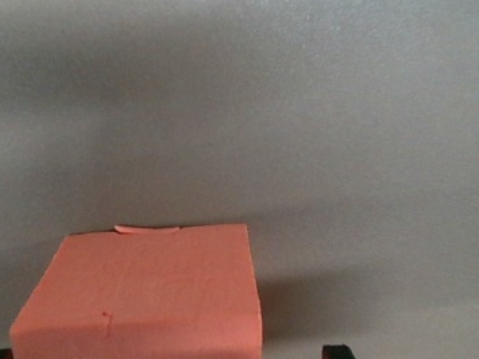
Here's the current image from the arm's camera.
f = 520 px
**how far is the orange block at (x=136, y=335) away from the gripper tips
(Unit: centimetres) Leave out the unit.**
4.3

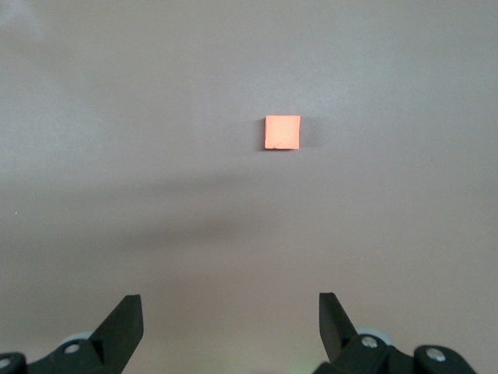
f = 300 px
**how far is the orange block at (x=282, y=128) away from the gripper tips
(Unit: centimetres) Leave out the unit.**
44.6

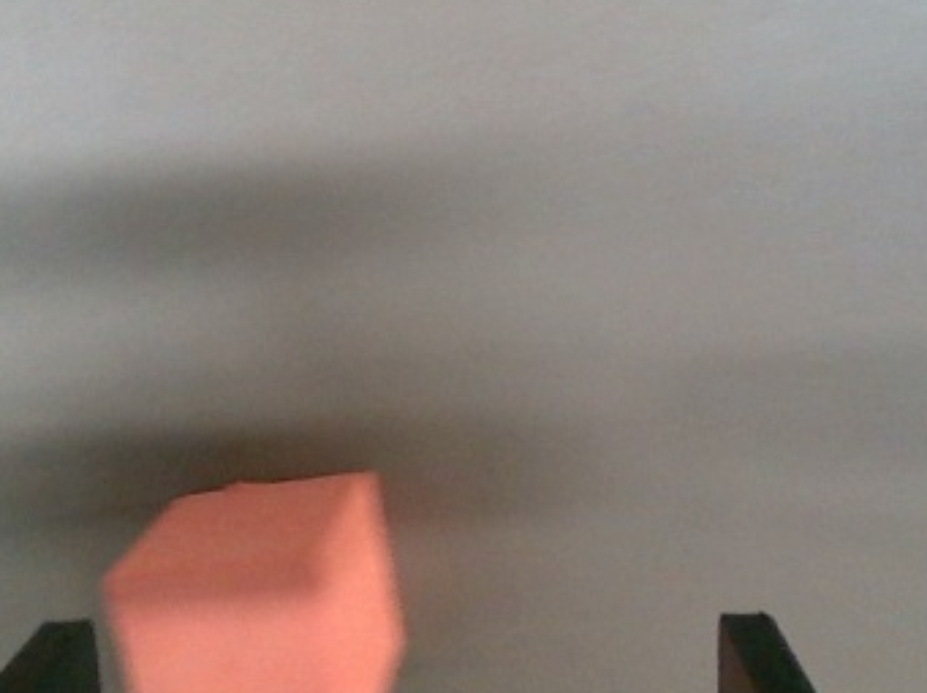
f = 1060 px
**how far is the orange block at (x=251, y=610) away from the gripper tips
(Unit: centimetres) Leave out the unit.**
10.0

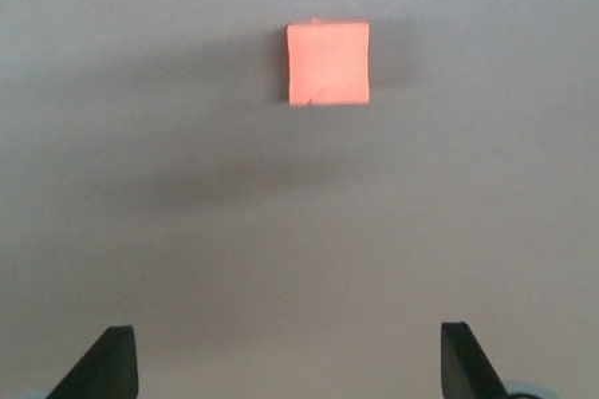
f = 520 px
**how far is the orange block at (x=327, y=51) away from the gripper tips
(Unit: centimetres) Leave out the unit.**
27.9

